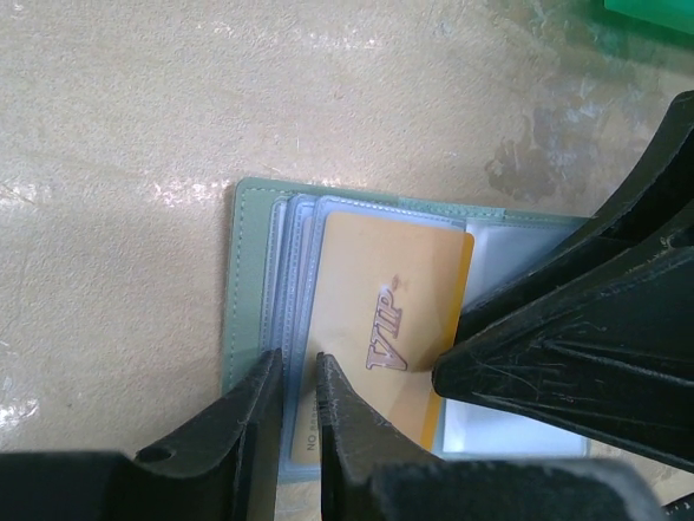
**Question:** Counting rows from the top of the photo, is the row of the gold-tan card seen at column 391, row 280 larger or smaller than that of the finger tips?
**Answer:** smaller

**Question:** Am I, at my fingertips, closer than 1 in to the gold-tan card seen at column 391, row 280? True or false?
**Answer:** false

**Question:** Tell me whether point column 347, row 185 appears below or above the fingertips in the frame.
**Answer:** above

